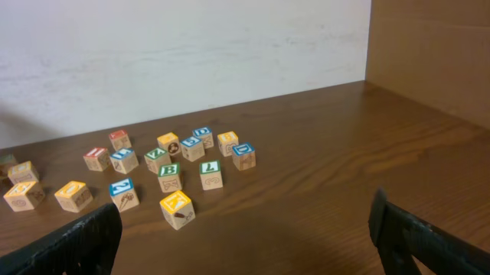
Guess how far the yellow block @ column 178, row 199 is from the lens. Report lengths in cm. 31.0
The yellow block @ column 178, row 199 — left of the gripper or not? Yep.
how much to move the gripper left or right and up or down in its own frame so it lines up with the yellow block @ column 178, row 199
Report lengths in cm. left 8.2, down 13.0
